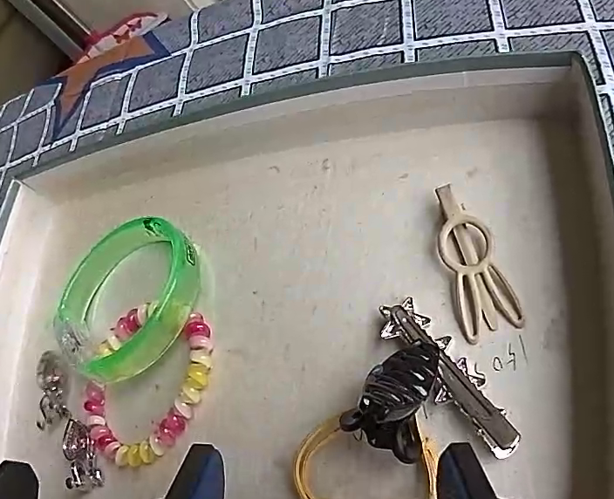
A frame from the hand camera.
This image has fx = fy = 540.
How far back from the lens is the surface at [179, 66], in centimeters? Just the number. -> 29.7
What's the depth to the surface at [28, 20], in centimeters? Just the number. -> 113.3
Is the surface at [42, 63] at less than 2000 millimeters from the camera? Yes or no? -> yes
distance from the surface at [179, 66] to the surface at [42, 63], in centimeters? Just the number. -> 117.1
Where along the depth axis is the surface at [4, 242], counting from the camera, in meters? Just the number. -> 0.264
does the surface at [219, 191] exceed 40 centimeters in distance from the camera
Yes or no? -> no
